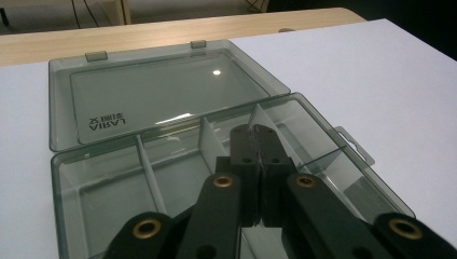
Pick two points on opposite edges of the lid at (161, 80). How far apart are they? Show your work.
True size ≈ 20.7 cm
Opposite edges: (50, 107), (250, 59)
Apparent size = √((250 − 50)² + (107 − 59)²) = 206 px
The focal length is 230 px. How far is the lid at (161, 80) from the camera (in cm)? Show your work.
Distance from the camera = focal length × true size ÷ apparent size = 230 × 20.7 ÷ 206 = 23.1 cm
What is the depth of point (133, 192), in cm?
17.1
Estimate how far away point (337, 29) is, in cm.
41.7
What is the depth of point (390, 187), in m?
0.217
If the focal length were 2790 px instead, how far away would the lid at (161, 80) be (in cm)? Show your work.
Distance from the camera = focal length × true size ÷ apparent size = 2790 × 20.7 ÷ 206 = 280.4 cm
